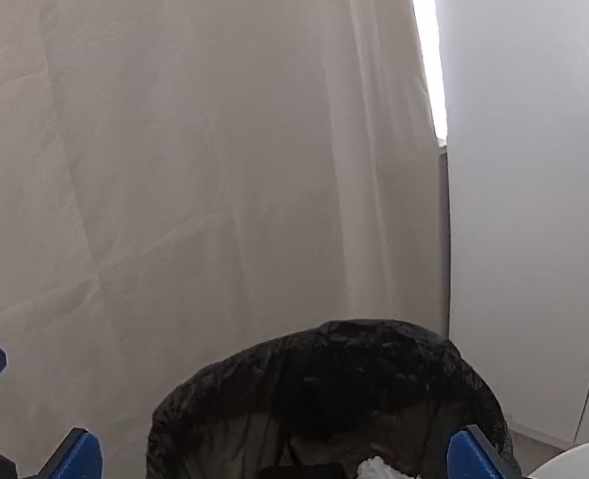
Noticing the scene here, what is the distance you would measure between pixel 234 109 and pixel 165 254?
0.262 m

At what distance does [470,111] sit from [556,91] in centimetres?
25.0

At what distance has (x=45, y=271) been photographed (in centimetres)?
55.9

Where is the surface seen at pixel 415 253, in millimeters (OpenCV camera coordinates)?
(323, 33, 1218)

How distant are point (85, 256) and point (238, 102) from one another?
0.351 meters

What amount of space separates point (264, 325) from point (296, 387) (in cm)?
46.6

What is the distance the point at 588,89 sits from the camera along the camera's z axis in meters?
0.897

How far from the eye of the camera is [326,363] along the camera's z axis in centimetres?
39.2

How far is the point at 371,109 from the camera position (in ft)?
3.252

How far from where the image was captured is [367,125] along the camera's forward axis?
0.970 meters

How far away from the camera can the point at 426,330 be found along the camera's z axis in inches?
14.01

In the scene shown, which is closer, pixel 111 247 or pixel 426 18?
pixel 111 247

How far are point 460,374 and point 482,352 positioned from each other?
1163mm

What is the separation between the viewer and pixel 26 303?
54.2 centimetres

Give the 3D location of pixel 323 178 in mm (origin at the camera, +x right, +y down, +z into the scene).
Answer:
(58, -119, 911)

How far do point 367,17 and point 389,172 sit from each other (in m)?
0.366

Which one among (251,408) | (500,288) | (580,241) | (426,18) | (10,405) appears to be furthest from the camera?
(500,288)

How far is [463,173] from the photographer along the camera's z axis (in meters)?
1.231

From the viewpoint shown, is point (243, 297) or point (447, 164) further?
point (447, 164)

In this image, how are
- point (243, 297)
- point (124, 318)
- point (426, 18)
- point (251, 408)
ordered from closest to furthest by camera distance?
point (251, 408), point (124, 318), point (243, 297), point (426, 18)

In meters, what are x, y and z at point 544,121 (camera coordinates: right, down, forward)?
(0.613, -0.308, 1.007)

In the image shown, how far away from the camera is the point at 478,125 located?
1.146 metres

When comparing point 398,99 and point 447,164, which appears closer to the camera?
point 398,99
